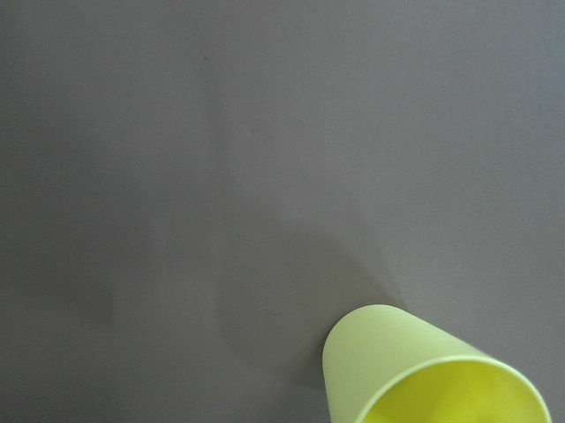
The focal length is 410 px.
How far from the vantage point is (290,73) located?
0.655 ft

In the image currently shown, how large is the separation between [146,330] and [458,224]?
17.1cm

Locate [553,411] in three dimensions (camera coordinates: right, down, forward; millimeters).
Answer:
(157, 115, 237)

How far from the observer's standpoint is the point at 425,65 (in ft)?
0.68

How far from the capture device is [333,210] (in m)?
0.21

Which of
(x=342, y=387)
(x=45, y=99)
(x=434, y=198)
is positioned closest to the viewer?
(x=342, y=387)

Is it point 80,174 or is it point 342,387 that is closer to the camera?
point 342,387

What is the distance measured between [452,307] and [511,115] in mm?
106

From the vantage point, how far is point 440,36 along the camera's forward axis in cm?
20.5

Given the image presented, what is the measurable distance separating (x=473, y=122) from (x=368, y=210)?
0.07 m

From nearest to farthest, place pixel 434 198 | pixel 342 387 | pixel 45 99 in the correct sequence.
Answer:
pixel 342 387 < pixel 45 99 < pixel 434 198

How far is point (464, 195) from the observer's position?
21.6 centimetres

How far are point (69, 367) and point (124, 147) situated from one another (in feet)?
0.37

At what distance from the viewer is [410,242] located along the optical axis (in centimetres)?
21.6

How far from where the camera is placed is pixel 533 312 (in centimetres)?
22.8

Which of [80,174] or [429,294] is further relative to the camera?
[429,294]

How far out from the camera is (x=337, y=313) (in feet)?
0.71

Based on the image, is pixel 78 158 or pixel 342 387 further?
pixel 78 158

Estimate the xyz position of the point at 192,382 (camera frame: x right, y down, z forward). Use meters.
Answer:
(-0.047, 0.088, 0.212)

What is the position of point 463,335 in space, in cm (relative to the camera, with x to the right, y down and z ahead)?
(9.9, 6.7, 22.5)

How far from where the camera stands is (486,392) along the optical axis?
172 millimetres

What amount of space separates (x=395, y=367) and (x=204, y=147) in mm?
129

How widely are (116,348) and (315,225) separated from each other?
11.8 cm
